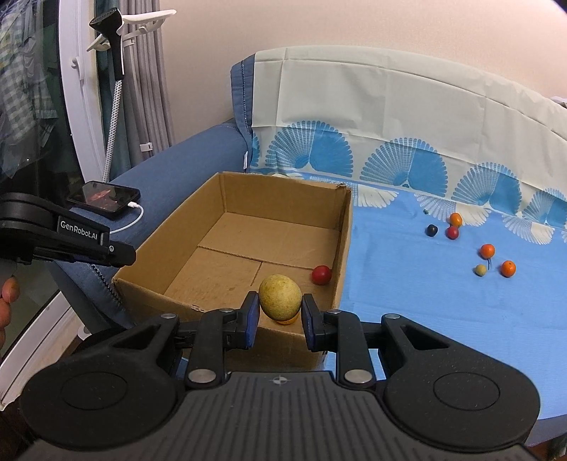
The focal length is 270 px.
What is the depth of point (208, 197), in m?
0.521
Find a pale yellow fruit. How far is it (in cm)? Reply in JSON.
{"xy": [278, 292], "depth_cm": 12.9}
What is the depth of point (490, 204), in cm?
64.2
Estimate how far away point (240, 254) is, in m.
0.489
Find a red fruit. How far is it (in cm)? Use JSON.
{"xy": [321, 272], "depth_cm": 42.0}
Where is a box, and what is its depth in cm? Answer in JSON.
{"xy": [243, 229], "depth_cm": 54.8}
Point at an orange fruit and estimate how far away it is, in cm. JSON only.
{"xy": [506, 268], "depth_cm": 42.9}
